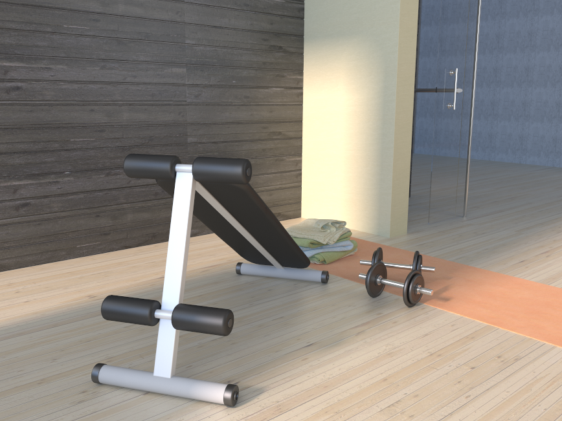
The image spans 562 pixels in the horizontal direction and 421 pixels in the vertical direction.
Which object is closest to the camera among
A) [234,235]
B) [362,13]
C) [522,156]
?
[234,235]

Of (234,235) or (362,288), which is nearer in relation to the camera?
(234,235)

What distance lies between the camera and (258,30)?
4010mm

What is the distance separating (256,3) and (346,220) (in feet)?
5.43

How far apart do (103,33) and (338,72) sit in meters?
1.63

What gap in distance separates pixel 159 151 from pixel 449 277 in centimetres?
191

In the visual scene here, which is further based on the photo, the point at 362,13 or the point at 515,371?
the point at 362,13

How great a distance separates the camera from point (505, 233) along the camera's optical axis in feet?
13.4

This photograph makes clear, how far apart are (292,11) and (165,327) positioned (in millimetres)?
3004

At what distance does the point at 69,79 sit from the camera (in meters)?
3.20

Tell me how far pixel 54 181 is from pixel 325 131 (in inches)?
76.4

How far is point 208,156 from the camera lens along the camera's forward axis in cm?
389

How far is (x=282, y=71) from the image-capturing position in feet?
13.8

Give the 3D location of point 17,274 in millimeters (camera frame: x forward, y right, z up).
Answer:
(3080, -1395, -339)

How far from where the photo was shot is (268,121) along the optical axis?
165 inches

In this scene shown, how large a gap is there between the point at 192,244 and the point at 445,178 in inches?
77.8

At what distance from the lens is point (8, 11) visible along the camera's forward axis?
2947 mm

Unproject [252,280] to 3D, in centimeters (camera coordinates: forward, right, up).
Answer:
(300, -15, -36)

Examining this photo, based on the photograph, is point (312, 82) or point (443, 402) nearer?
point (443, 402)

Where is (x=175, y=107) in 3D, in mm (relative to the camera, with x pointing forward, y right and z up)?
(3669, -669, 656)

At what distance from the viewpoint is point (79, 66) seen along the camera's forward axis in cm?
323

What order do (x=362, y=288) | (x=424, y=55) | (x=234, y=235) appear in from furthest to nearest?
(x=424, y=55), (x=362, y=288), (x=234, y=235)

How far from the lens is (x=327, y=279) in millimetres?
2940
